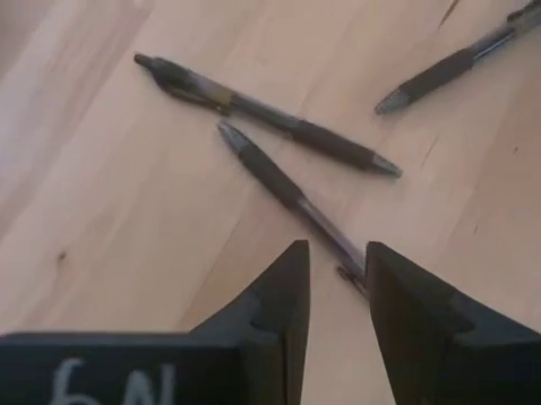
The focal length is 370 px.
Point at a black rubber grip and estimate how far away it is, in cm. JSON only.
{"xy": [456, 63], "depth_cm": 18.5}
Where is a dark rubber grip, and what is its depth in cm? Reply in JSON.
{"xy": [317, 137], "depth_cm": 17.9}
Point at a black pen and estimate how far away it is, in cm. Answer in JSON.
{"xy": [187, 85], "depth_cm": 18.1}
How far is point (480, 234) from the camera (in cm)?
17.9
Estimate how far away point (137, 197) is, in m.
0.177
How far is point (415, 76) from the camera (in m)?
0.185
